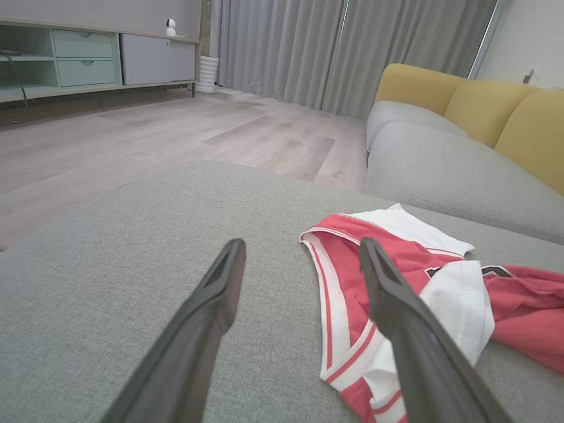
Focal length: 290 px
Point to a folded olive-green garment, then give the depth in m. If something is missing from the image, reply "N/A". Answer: N/A
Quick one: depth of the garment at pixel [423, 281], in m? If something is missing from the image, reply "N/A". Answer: 0.25 m
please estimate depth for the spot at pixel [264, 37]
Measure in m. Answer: 3.57 m
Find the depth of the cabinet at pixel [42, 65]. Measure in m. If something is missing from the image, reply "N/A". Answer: 1.57 m
